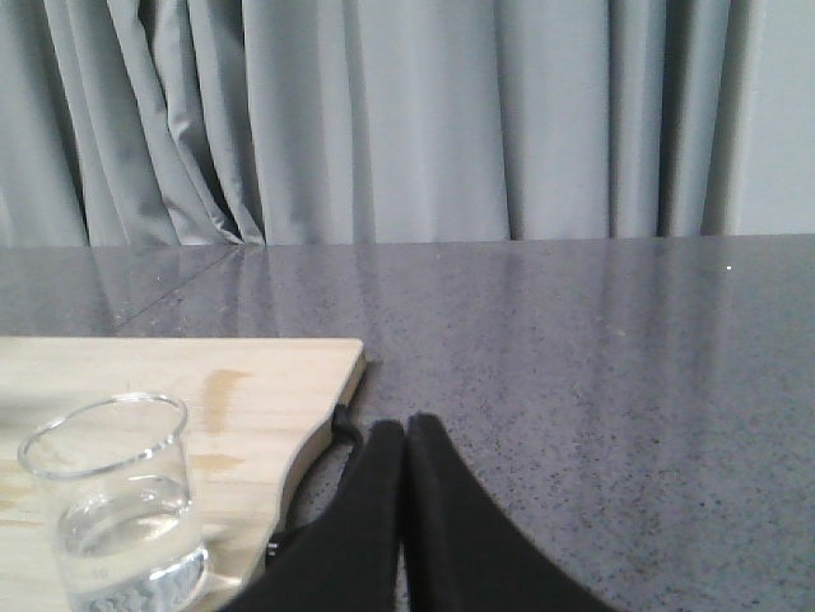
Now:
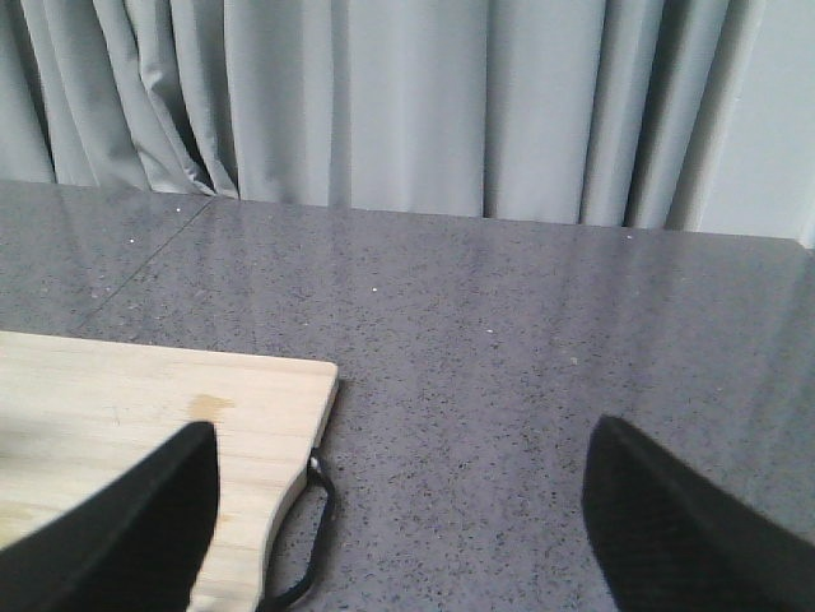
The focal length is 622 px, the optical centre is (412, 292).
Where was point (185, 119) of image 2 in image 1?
[211, 167]
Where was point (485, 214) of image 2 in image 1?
[512, 238]
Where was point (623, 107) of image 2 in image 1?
[640, 113]
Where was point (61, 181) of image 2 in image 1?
[94, 244]
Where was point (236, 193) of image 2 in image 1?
[262, 239]
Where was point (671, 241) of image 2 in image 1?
[710, 243]
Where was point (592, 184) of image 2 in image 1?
[619, 195]
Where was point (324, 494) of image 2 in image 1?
[351, 449]
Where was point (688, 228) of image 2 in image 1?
[726, 232]
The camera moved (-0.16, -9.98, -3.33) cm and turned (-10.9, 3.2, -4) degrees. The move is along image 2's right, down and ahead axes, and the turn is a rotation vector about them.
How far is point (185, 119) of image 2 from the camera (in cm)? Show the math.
Match in image 1: (211, 167)
Lens distortion: small
Without the rotation = (211, 167) rotated by (10.9, -3.2, 4) degrees = (172, 17)
Parallax in y = 17 - 119 = -102 px
Pixels from centre = 17 - 292 = -275 px
Depth = (focal length * move down - pixels from centre * move ahead) / parallax = (622 * (-9.98) - (-275) * (-3.33)) / (-102) = (-6207.56 - 915.75) / (-102) = -7123.31 / (-102) = 69.8 cm
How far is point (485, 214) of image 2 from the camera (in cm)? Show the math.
Match in image 1: (512, 238)
Lens distortion: small
Without the rotation = (512, 238) rotated by (10.9, -3.2, 4) degrees = (487, 122)
Parallax in y = 122 - 214 = -92 px
Pixels from centre = 122 - 292 = -170 px
Depth = (focal length * move down - pixels from centre * move ahead) / parallax = (622 * (-9.98) - (-170) * (-3.33)) / (-92) = (-6207.56 - 566.1) / (-92) = -6773.66 / (-92) = 73.6 cm
